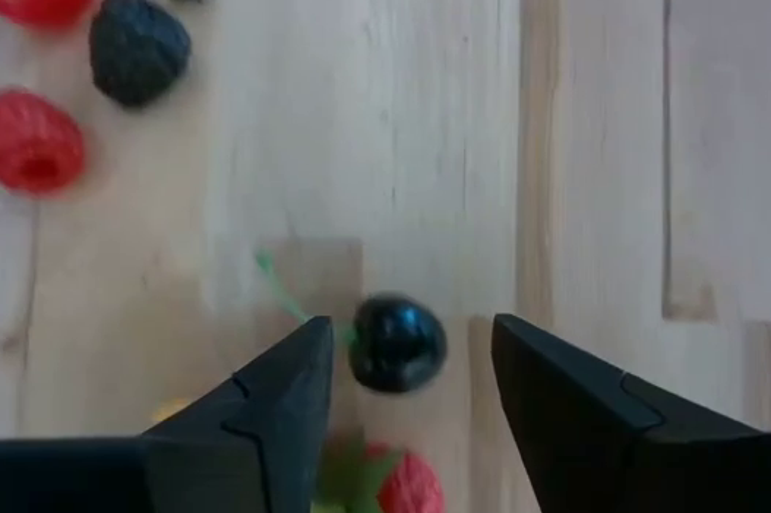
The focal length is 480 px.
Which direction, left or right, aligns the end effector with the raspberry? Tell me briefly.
Left for the raspberry.
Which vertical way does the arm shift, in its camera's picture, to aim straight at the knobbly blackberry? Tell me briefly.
Move up in the image.
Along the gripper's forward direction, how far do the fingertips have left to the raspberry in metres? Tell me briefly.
The raspberry: 0.018 metres.
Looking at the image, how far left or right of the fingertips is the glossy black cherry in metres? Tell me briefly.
From here, 0.006 metres to the left.
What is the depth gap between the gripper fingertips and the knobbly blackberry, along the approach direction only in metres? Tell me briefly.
0.029 metres forward.
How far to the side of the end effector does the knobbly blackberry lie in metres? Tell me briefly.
Best guess: 0.068 metres to the left.
